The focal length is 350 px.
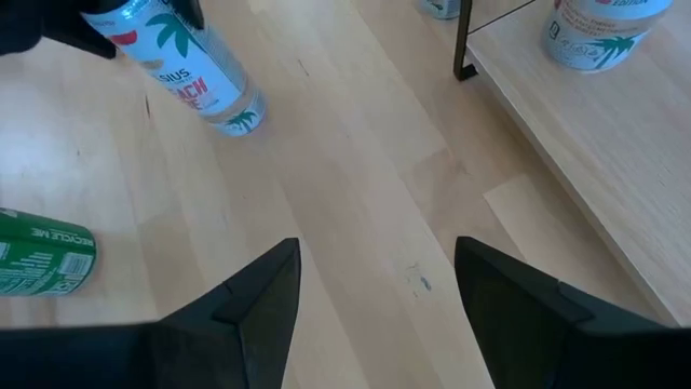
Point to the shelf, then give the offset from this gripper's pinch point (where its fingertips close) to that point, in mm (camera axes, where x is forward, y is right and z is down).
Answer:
(584,141), offset (115, 142, -54)

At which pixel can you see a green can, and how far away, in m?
[44,254], 0.274 m

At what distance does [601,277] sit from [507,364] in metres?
0.211

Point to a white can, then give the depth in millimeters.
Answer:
(594, 31), 206 millimeters

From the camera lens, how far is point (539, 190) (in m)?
0.264

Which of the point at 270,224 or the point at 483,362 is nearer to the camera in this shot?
the point at 483,362

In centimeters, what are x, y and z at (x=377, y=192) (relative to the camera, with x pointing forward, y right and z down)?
(29.0, 2.6, -0.3)

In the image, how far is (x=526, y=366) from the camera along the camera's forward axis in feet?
0.236

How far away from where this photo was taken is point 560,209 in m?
0.256

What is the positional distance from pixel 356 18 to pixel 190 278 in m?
0.288

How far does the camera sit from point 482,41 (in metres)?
0.260

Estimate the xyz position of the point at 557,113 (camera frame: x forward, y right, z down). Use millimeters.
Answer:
(233, 140, -54)

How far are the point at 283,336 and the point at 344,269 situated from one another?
193mm

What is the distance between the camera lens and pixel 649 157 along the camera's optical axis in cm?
21.3

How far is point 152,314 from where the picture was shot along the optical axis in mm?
297

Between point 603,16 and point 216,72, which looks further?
point 216,72

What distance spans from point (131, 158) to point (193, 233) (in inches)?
4.57

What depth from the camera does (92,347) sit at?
3.7 cm

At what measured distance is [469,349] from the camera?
0.242m

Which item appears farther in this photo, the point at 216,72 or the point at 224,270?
the point at 224,270
